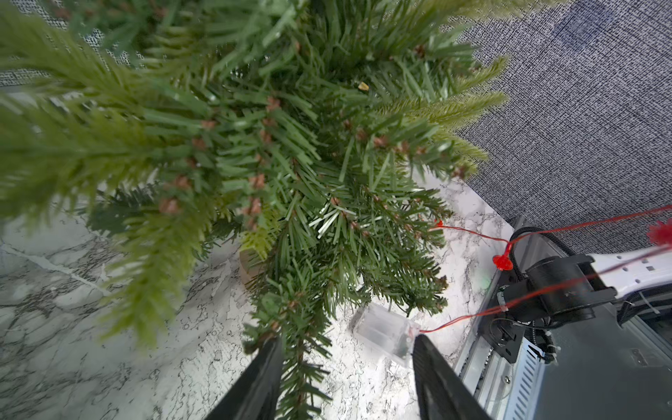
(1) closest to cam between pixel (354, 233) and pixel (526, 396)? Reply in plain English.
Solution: Between pixel (354, 233) and pixel (526, 396), the one closer to the camera is pixel (354, 233).
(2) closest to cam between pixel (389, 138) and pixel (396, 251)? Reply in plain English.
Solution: Between pixel (389, 138) and pixel (396, 251), the one closer to the camera is pixel (389, 138).
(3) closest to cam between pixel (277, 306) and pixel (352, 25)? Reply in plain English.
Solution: Between pixel (277, 306) and pixel (352, 25), the one closer to the camera is pixel (352, 25).
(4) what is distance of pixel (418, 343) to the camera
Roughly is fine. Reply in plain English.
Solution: The z-distance from the camera to pixel (418, 343) is 0.08 meters.
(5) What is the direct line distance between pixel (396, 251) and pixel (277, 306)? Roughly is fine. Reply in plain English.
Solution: Taking depth into account, pixel (396, 251) and pixel (277, 306) are 0.08 meters apart.
